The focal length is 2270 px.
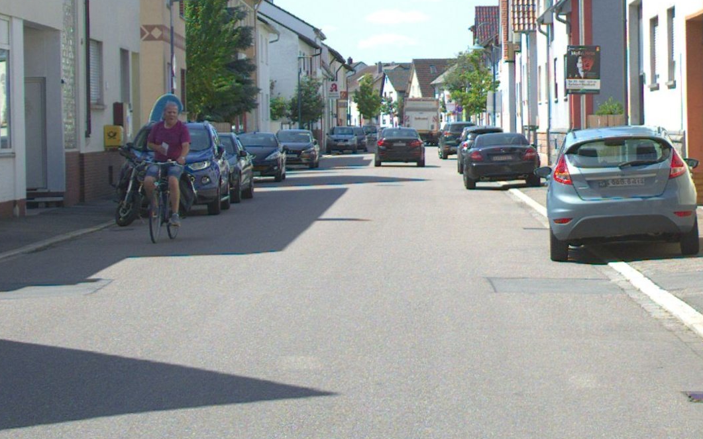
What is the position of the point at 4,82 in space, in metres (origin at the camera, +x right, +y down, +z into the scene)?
(-5.40, -2.12, 35.57)

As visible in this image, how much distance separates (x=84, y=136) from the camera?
141ft

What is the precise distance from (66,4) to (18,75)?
15.2 ft

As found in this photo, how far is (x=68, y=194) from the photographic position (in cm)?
4293

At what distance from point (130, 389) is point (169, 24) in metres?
47.3

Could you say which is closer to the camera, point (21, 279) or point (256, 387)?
point (256, 387)

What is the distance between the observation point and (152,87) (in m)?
53.1

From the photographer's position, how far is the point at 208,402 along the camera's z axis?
12.6m

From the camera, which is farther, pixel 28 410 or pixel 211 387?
pixel 211 387

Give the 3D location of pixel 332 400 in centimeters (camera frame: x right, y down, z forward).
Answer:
(-10, 100, 1269)

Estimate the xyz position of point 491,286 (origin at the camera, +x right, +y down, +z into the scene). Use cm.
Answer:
(132, 63, 2132)

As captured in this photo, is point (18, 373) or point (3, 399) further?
point (18, 373)

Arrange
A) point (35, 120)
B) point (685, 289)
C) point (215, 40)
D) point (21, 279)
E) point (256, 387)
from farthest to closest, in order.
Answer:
1. point (215, 40)
2. point (35, 120)
3. point (21, 279)
4. point (685, 289)
5. point (256, 387)

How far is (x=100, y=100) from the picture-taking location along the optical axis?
4513 cm

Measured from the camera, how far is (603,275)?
75.3 feet

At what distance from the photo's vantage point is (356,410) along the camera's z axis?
12327mm

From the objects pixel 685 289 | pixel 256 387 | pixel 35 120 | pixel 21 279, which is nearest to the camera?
pixel 256 387

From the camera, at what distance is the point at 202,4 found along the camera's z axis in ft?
226

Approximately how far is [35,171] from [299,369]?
79.6 feet

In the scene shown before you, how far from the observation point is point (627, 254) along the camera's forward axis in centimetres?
2602

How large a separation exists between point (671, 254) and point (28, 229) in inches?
462

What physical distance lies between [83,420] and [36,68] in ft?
87.3

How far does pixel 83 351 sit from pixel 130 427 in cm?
409
